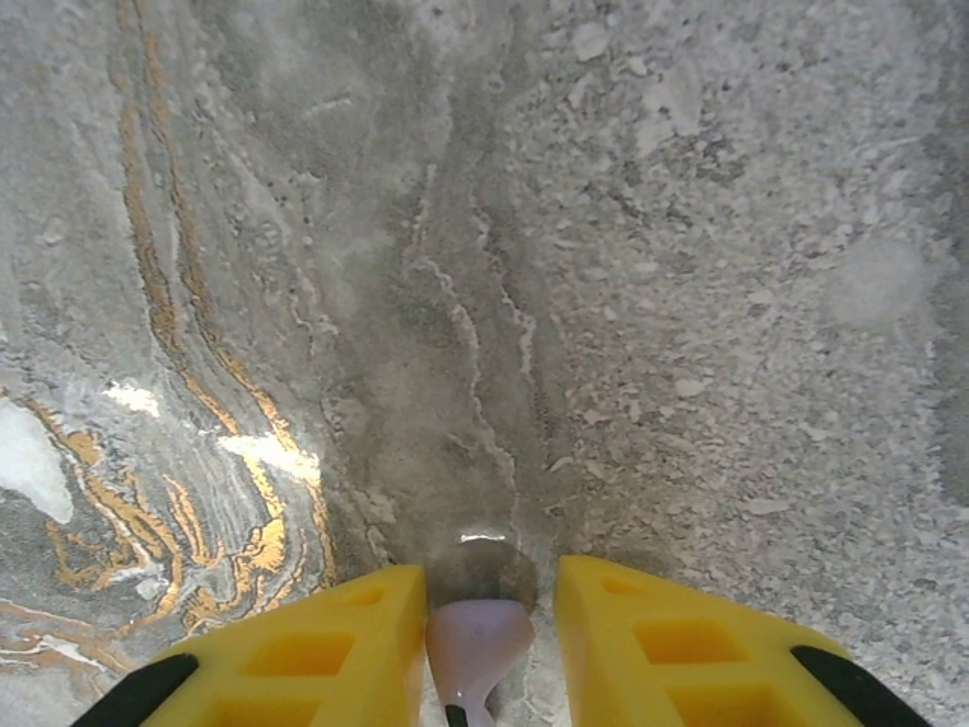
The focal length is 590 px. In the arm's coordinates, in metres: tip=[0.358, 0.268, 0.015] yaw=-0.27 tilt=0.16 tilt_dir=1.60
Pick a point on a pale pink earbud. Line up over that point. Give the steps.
Pale pink earbud: pixel (479, 644)
Where the gripper would land: (493, 588)
Error right in the image: about -0.002 m
Error up in the image: about -0.005 m
Image right, in the arm's axes = (cos(yaw), sin(yaw)) = (cos(-0.27), sin(-0.27)) = (0.964, -0.267)
Image up, in the arm's axes = (-sin(yaw), cos(yaw)) = (0.267, 0.964)
Move = error right * image right + error up * image up = -0.002 * (0.964, -0.267) + (-0.005) * (0.267, 0.964) = (-0.003, -0.004) m
Goal = tip + move = (0.358, 0.268) + (-0.003, -0.004) = (0.355, 0.264) m
Distance to move = sqrt((-0.003)^2 + (-0.004)^2) = 0.005 m
Lined up before moving (within 0.02 m)? 0.005 < 0.02, so yes
